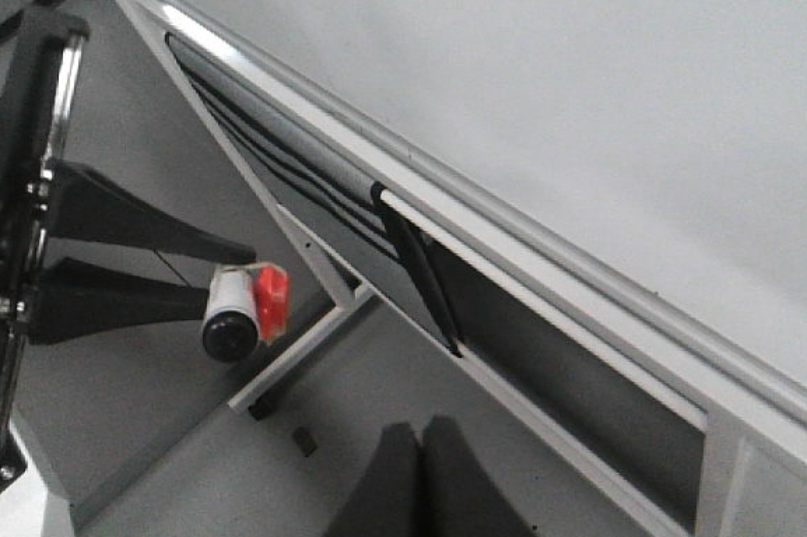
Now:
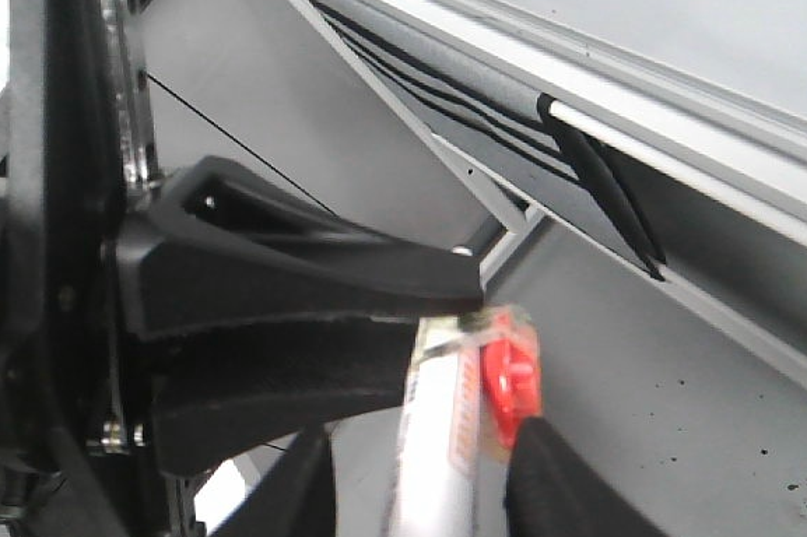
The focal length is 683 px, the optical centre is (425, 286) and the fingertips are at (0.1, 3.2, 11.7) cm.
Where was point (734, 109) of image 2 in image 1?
[522, 224]
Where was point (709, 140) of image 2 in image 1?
[504, 244]
